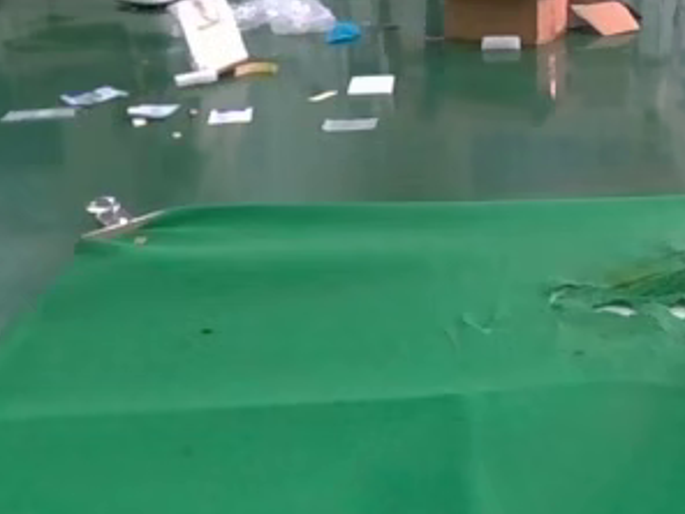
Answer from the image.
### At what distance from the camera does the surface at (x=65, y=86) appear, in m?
The surface at (x=65, y=86) sits about 3.587 meters away.

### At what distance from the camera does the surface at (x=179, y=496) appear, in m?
The surface at (x=179, y=496) sits about 0.450 meters away.

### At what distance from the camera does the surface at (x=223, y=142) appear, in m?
The surface at (x=223, y=142) sits about 3.009 meters away.

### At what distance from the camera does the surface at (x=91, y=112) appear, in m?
The surface at (x=91, y=112) sits about 3.331 meters away.

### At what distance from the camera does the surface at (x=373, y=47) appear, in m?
The surface at (x=373, y=47) sits about 3.824 meters away.

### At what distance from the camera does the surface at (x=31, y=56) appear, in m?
The surface at (x=31, y=56) sits about 4.000 meters away.

